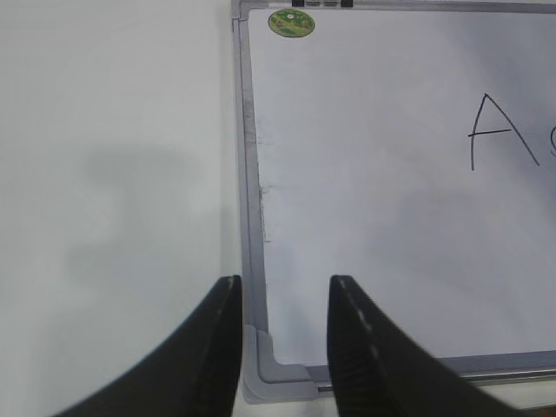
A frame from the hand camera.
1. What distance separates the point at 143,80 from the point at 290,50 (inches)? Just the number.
6.1
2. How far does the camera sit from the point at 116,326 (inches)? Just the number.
11.3
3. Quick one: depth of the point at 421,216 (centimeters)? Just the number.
34.7
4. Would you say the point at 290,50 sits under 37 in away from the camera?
Yes
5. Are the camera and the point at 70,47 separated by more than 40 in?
No
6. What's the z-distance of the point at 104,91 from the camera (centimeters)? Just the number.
40.8
